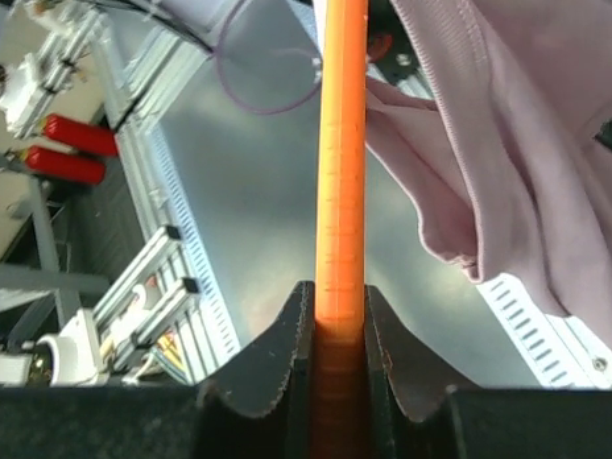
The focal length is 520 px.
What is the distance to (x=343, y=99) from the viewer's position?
11.9 cm

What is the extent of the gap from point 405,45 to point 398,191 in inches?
7.18

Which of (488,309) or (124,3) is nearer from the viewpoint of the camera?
(488,309)

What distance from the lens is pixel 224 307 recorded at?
2.548 ft

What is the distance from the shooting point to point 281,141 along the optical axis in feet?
2.46

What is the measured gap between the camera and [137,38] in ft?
3.59

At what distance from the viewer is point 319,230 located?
0.382 feet

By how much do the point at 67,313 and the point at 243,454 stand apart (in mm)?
2588

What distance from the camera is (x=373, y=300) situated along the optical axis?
0.12 metres

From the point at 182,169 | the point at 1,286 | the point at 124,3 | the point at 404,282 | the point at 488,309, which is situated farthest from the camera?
the point at 1,286

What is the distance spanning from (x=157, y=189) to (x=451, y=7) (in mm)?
845

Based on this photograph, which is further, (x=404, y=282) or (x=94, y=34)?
(x=94, y=34)

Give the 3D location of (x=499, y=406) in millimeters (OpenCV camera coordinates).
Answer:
(12, 11, 32)

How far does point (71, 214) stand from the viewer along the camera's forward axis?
3.06m

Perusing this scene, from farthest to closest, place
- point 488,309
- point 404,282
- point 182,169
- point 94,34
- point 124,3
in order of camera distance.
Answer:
point 94,34
point 182,169
point 124,3
point 404,282
point 488,309

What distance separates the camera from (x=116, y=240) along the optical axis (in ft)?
8.74

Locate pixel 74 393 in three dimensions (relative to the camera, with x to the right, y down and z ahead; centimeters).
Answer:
(-1.5, 1.1, 3.6)

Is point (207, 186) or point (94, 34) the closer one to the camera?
point (207, 186)

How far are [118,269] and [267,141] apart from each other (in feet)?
6.74

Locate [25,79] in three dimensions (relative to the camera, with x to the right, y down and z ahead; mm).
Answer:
(-705, -378, 1346)

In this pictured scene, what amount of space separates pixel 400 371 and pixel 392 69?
59.9 centimetres

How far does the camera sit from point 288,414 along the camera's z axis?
2.67 inches

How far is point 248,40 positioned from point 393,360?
830 mm
